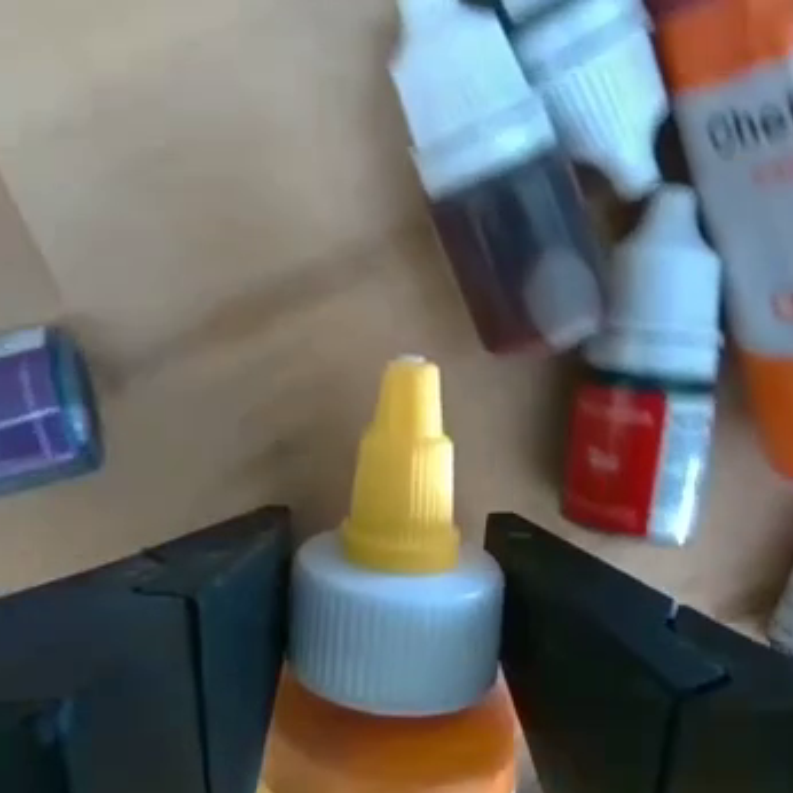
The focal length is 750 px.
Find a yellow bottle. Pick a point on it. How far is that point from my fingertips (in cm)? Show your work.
Where the fingertips would meet: at (397, 540), depth ≈ 10.9 cm
Yellow bottle: at (390, 743), depth ≈ 8.5 cm
Forward = object depth - fingertip depth = 8.5 - 10.9 = -2.4 cm
Right of the fingertips ≈ -0.3 cm
Down from the fingertips ≈ 1.9 cm
Total distance = sqrt(forward^2 + right^2 + down^2) = sqrt((-2.4)^2 + (-0.3)^2 + 1.9^2) = 3.1 cm
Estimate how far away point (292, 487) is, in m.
0.103
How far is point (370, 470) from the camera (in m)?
0.088
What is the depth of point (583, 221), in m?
0.093
